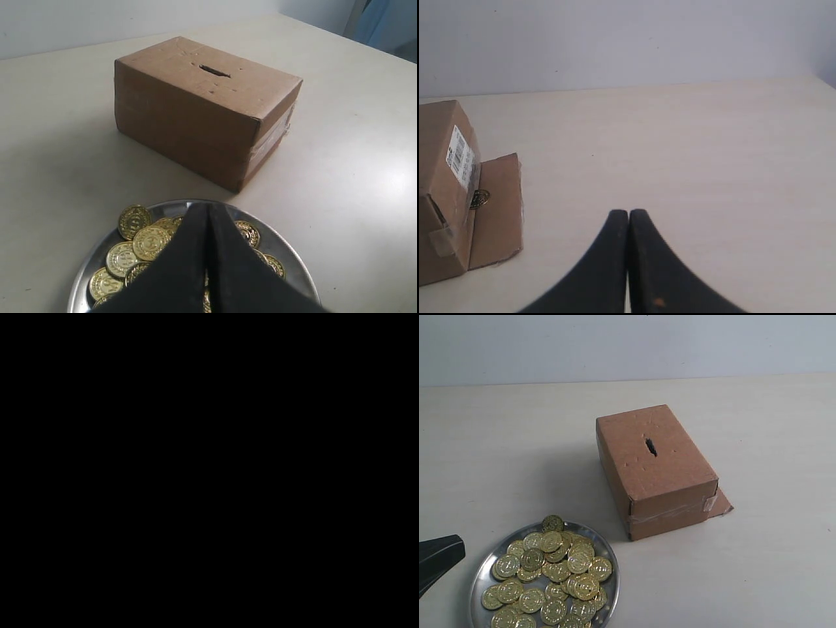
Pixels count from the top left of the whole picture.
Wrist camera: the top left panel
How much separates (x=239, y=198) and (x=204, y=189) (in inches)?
1.67

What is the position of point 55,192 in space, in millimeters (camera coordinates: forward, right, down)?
(347, -164, 54)

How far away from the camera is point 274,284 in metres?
0.069

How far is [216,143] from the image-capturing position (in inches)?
13.96

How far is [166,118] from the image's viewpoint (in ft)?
1.242

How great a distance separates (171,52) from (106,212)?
8.67 inches

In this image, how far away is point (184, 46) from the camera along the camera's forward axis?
0.445 meters

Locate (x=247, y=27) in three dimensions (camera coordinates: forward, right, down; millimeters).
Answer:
(892, 112, -317)

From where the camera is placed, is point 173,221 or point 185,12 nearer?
point 173,221

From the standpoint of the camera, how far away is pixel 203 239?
9.1cm

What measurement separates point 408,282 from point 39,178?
15.57 inches

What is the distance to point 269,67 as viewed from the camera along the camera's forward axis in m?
0.422

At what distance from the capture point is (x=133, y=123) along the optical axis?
1.372 feet

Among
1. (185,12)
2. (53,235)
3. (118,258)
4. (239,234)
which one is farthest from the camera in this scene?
(185,12)

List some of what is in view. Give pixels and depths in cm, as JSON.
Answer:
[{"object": "box", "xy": [196, 124], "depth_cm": 35.6}, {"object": "plate", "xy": [294, 260], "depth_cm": 30.2}]

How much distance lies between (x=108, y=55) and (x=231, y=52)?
0.889 feet

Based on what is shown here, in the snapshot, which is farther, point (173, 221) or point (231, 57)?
point (231, 57)

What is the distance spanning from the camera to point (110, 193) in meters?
0.355
